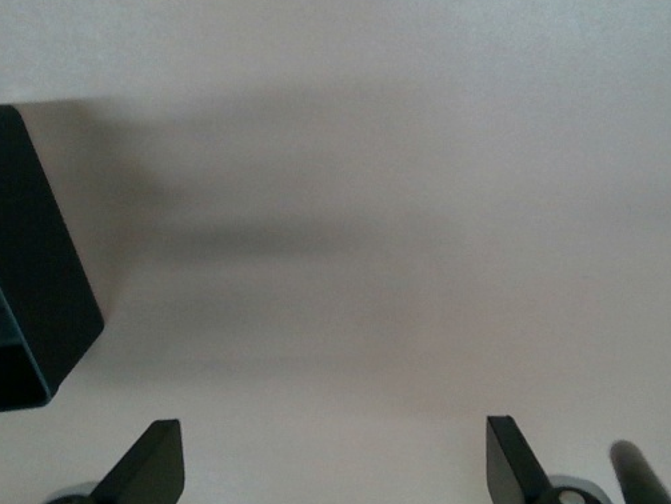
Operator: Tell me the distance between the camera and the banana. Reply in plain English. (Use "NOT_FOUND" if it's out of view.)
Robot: NOT_FOUND
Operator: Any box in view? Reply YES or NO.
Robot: YES
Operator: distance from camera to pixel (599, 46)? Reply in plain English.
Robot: 14.5 inches.
